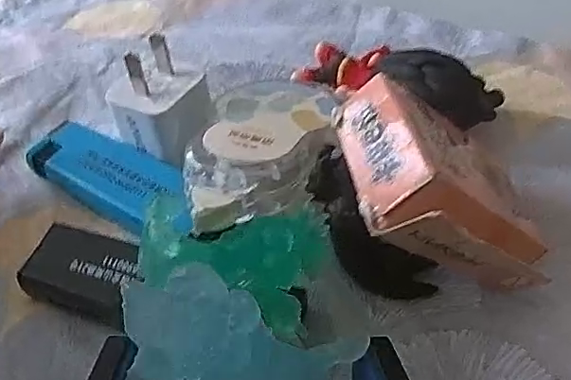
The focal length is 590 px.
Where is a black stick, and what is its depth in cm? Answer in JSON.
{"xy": [84, 267], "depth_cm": 16.2}
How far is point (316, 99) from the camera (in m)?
0.19
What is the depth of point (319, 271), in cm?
14.2
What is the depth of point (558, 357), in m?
0.13
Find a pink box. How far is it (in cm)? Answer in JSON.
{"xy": [435, 186], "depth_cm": 11.8}
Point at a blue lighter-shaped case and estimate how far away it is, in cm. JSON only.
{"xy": [108, 172], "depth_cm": 18.8}
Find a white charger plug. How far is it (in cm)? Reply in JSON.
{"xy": [155, 111], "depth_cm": 17.8}
